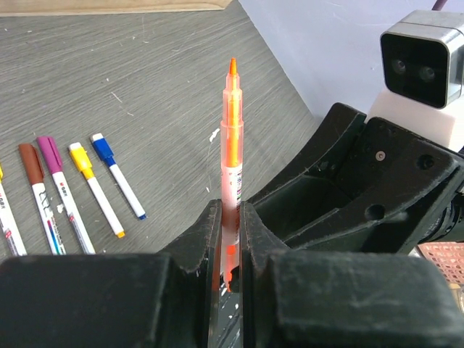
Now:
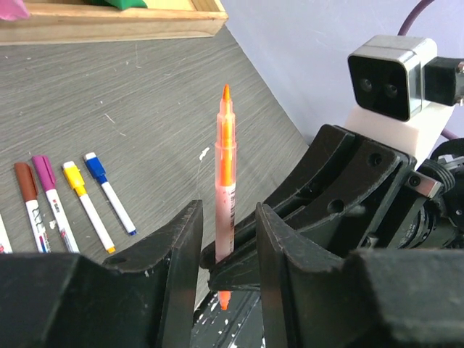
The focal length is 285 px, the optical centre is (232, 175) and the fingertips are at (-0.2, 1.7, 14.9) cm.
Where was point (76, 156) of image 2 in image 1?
[82, 137]
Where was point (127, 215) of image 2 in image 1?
[137, 199]
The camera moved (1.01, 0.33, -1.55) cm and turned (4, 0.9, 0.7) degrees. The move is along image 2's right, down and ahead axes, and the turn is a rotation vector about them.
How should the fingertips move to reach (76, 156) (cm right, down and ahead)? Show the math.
In image 1: (82, 137)
Lens distortion: small
Without the rotation = (82, 137) rotated by (-4, -0.9, -0.7) degrees = (77, 159)
Disparity in y = 159 − 156 = 3 px, too small to triangulate
Depth ≈ 33.6 cm
Right of the camera = (x − centre x) × depth / focal length = (76 − 232) × 33.6 / 285 = -18.4 cm
Down from the camera = (y − centre y) × depth / focal length = (156 − 175) × 33.6 / 285 = -2.2 cm
From the fingertips = (right, down, depth) − fingertips = (-18.4, -2.2, 33.6) − (-0.2, 1.7, 14.9) = (-18.2, -3.9, 18.7) cm
Would closing now pinch that exact spot? no
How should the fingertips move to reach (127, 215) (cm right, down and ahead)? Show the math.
In image 1: (137, 199)
Lens distortion: small
Without the rotation = (137, 199) rotated by (-4, -0.9, -0.7) degrees = (132, 221)
Disparity in y = 221 − 215 = 6 px, too small to triangulate
Depth ≈ 34.4 cm
Right of the camera = (x − centre x) × depth / focal length = (127 − 232) × 34.4 / 285 = -12.7 cm
Down from the camera = (y − centre y) × depth / focal length = (215 − 175) × 34.4 / 285 = 4.8 cm
From the fingertips = (right, down, depth) − fingertips = (-12.7, 4.8, 34.4) − (-0.2, 1.7, 14.9) = (-12.5, 3.1, 19.5) cm
Would closing now pinch that exact spot? no
